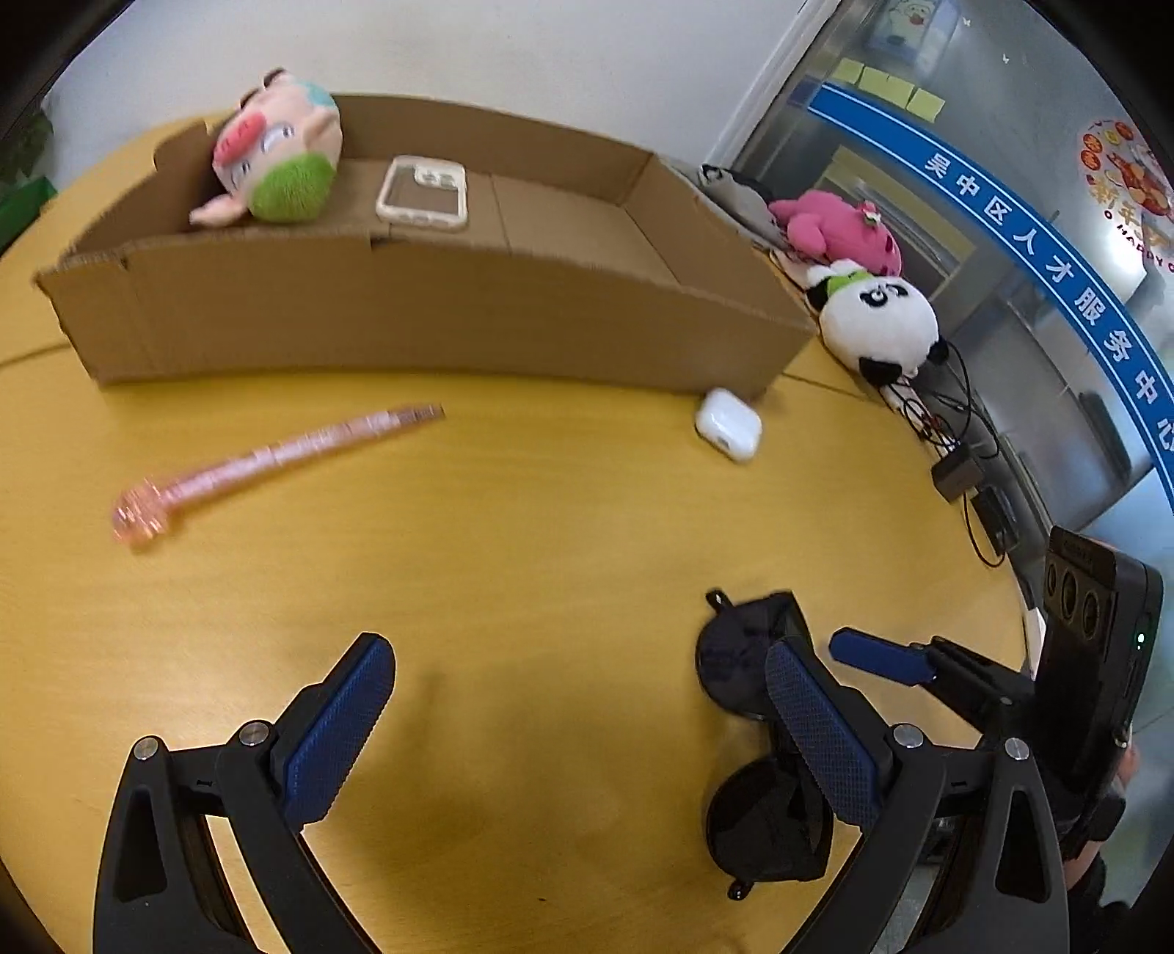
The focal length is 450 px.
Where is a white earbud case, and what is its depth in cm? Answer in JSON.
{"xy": [728, 424], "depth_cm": 27.9}
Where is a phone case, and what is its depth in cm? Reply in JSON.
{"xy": [424, 193], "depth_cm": 33.6}
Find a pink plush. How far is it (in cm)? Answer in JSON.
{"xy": [837, 235], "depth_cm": 54.9}
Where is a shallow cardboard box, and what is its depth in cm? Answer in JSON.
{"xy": [441, 309], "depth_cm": 18.8}
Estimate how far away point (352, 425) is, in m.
0.183
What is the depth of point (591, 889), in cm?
12.7
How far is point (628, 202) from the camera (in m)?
0.480
